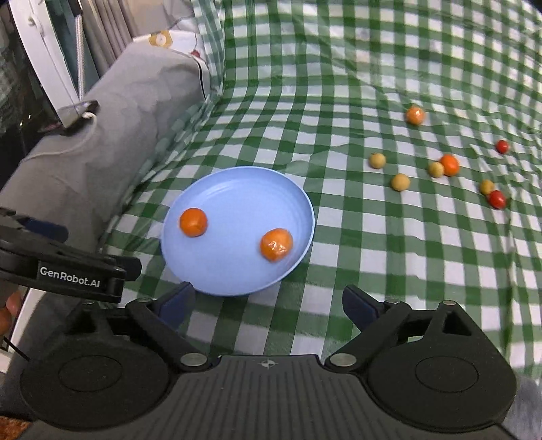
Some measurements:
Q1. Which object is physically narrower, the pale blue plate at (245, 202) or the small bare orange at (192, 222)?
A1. the small bare orange

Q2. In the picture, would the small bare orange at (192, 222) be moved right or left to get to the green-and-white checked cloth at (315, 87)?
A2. right

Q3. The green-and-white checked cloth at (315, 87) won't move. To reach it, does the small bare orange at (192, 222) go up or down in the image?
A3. up

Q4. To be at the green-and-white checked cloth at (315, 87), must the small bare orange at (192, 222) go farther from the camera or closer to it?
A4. farther

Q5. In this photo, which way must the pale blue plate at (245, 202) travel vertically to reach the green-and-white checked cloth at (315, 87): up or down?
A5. up

